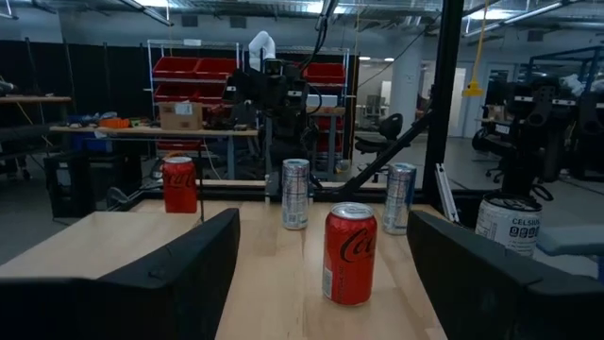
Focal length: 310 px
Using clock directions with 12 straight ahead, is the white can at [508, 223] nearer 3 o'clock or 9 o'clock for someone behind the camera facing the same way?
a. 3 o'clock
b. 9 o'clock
a.
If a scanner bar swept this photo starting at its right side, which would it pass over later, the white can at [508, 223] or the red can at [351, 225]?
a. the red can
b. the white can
a.
